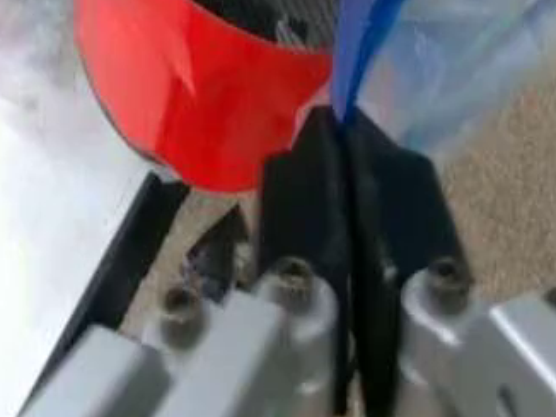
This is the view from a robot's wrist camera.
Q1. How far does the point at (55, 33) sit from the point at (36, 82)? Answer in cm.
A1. Straight line: 3.2cm.

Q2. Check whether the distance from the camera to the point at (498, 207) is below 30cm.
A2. nope

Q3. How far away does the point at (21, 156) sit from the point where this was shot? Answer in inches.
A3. Looks like 17.1in.

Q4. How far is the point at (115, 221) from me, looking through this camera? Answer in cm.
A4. Somewhere near 51.4cm.

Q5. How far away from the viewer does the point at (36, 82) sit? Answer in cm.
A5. I'd estimate 37.5cm.

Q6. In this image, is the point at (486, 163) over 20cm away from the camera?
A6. yep

